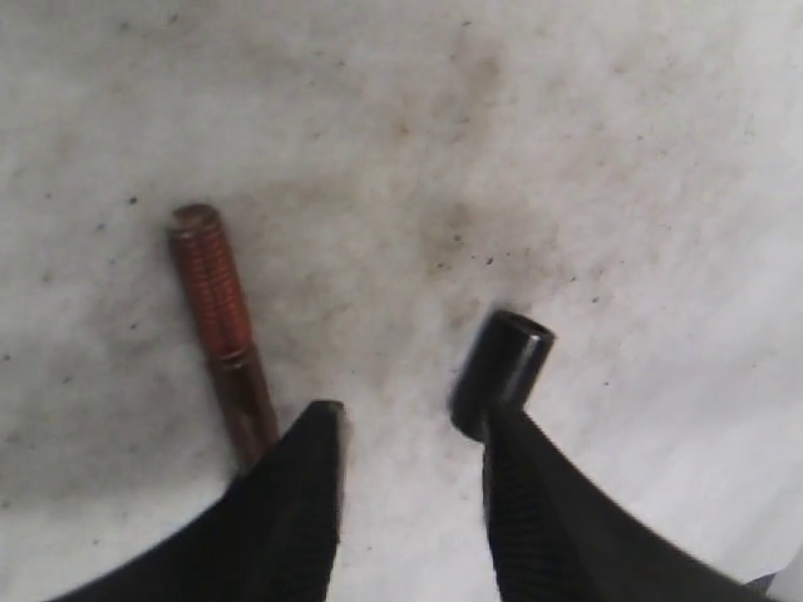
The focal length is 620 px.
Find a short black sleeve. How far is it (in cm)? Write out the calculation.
Location: (503, 368)
Opposite edges: (468, 437), (526, 317)
Apparent size = √((526 − 468)² + (437 − 317)²) = 133 px
Physical size ≈ 3.6 cm
Distance from the camera = focal length × physical size ÷ apparent size = 620 × 3.6 ÷ 133 = 16.8 cm
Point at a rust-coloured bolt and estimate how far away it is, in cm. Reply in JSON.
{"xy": [215, 310], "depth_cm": 11.1}
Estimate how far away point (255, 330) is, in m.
0.127
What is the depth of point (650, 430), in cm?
26.7
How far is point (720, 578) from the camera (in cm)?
6.7
